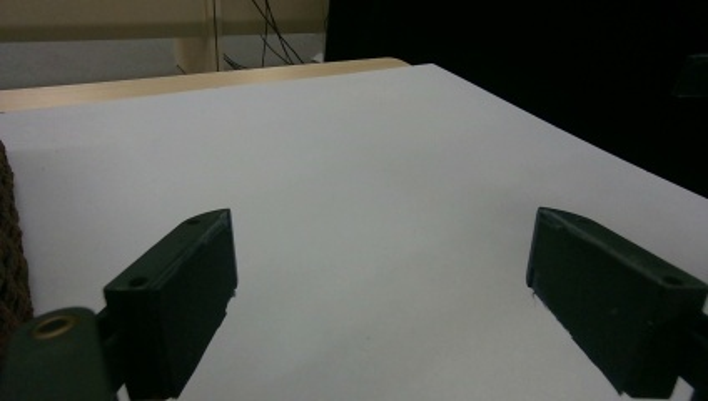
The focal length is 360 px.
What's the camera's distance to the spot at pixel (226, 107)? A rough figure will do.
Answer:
The spot at pixel (226, 107) lies at roughly 0.41m from the camera.
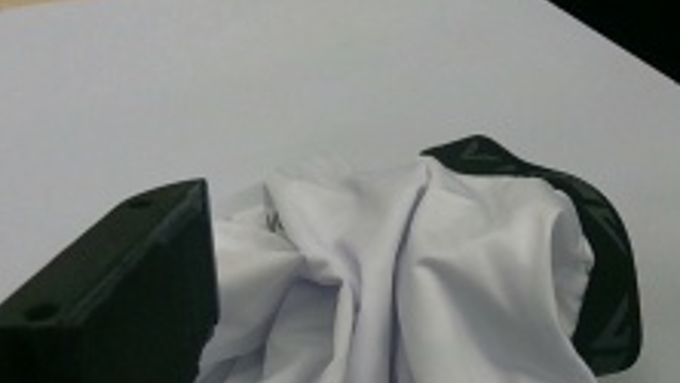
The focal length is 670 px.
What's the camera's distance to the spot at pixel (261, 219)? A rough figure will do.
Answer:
The spot at pixel (261, 219) lies at roughly 0.31m from the camera.
